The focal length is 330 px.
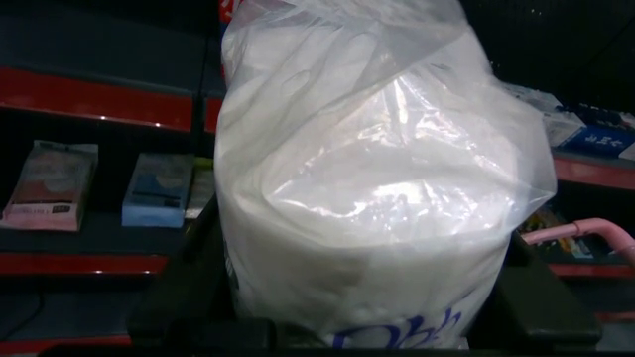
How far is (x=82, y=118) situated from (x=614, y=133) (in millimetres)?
806

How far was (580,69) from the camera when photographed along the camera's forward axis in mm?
794

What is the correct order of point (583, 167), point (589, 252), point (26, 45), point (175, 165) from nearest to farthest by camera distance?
point (26, 45) < point (583, 167) < point (175, 165) < point (589, 252)

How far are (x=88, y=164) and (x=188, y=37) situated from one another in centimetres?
44.1

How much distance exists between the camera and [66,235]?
634 mm

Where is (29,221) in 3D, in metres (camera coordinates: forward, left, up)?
(0.608, 0.534, -0.084)

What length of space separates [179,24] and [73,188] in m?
0.436

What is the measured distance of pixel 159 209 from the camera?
677mm

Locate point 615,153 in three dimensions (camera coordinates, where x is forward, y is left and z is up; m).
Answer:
(0.599, -0.553, 0.043)

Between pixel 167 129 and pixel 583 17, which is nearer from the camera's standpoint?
pixel 167 129

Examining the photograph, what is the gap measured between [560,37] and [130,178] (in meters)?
1.016

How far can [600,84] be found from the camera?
0.830 meters

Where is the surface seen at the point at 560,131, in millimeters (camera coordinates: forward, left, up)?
(527, -397, 73)

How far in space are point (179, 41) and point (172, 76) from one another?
0.259 ft

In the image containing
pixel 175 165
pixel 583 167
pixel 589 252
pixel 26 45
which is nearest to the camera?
pixel 26 45

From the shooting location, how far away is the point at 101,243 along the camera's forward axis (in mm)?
644

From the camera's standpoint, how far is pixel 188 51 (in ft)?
1.364

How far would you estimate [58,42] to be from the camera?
1.171 ft

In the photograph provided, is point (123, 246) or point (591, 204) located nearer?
point (123, 246)

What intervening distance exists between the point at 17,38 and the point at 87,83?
8.8 centimetres

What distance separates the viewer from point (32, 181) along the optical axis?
646mm

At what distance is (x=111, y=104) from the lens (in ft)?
1.151
